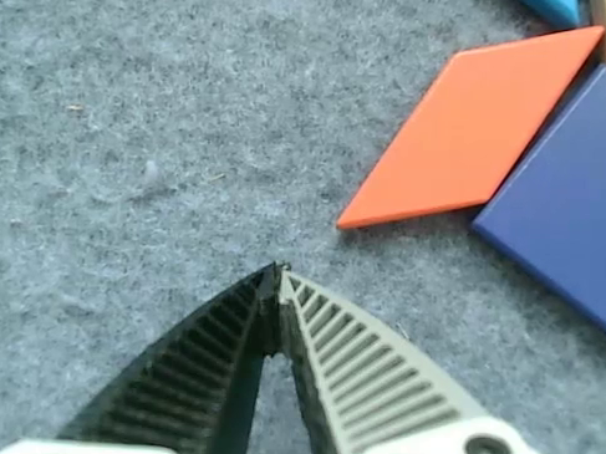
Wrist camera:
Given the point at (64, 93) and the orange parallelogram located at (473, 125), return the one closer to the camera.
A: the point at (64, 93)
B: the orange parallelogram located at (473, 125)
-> B
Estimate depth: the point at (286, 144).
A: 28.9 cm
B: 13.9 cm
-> B
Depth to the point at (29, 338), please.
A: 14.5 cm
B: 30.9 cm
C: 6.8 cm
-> A
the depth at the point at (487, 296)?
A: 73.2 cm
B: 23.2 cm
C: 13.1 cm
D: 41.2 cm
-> C
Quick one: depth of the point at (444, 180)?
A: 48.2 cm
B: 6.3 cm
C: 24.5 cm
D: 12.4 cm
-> D
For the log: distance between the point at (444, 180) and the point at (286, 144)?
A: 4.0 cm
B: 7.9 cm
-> A
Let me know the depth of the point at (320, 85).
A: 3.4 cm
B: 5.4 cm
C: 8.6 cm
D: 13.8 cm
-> D
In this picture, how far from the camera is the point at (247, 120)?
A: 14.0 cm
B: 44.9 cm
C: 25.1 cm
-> A
